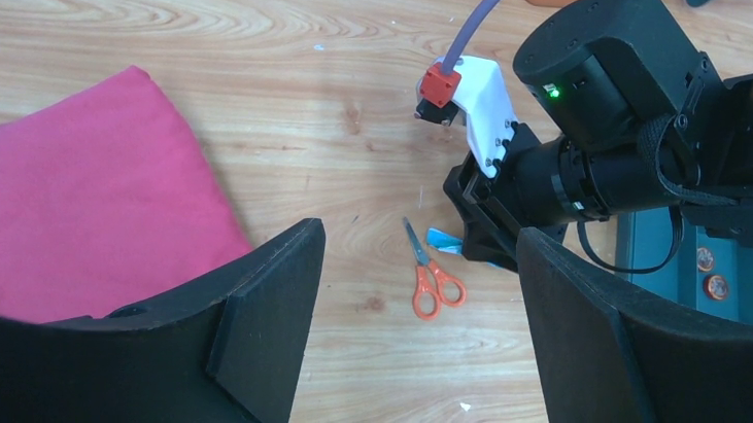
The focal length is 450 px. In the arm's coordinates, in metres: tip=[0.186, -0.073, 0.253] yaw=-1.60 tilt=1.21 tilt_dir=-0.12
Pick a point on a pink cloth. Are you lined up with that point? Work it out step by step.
Pink cloth: at (90, 207)
Going straight down, the gripper lands at: (353, 291)
Offset right in the picture: about -0.187 m
Offset up in the picture: about 0.044 m
Picture right, in the arm's axes = (cos(yaw), sin(yaw)) = (cos(-1.60), sin(-1.60)) = (-0.029, -1.000)
Picture up, in the arm's axes = (-sin(yaw), cos(yaw)) = (1.000, -0.029)
Move = offset right * picture right + offset up * picture up = -0.187 * (-0.029, -1.000) + 0.044 * (1.000, -0.029) = (0.049, 0.186) m
Target = tip + move = (0.186, -0.073) + (0.049, 0.186) = (0.235, 0.113) m
Length of the move = sqrt(0.049^2 + 0.186^2) = 0.192 m
Lined up (within 0.02 m)? 0.192 >= 0.02, so no
